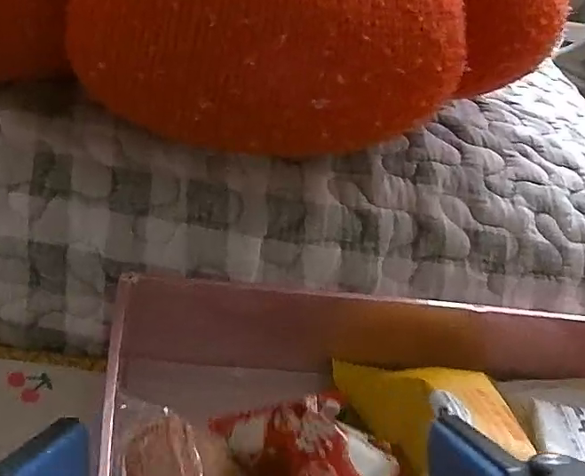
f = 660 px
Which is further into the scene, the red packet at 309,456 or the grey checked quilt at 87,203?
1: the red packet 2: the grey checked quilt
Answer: 2
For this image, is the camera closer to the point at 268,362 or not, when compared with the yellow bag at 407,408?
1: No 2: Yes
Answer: 1
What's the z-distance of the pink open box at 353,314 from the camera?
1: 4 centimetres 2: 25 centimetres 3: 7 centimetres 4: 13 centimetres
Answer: 2
